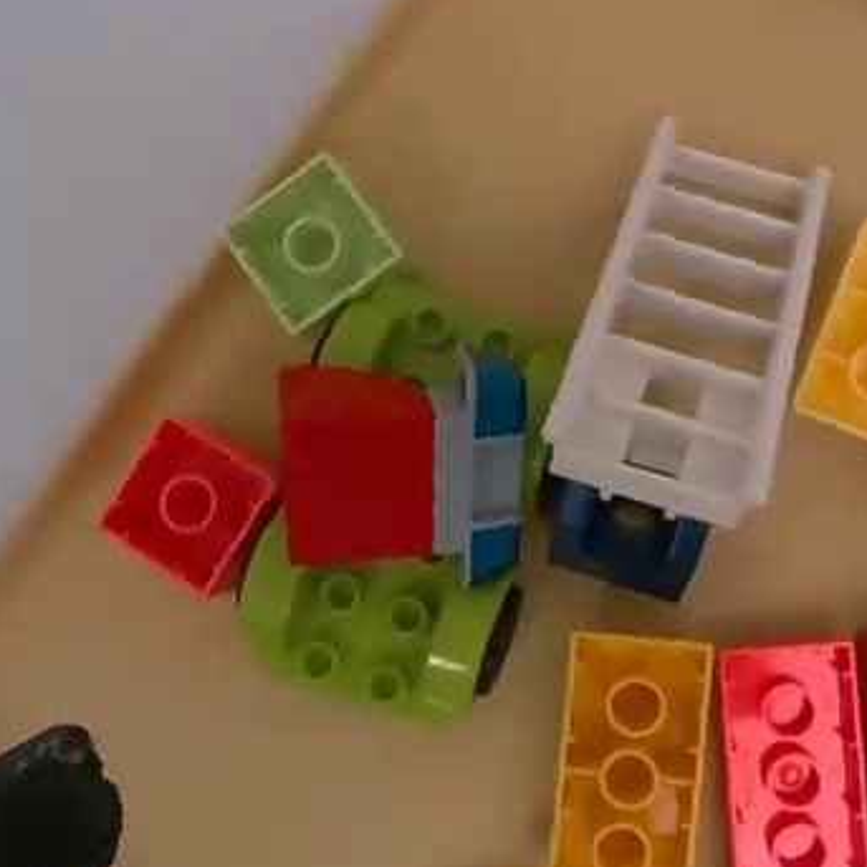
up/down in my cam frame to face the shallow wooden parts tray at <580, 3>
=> Up.
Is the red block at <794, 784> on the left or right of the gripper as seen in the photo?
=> Right.
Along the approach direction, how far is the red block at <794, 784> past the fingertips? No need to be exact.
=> Approximately 10 centimetres.
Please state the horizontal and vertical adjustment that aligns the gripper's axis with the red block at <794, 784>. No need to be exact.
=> 5 centimetres to the right; 10 centimetres down.
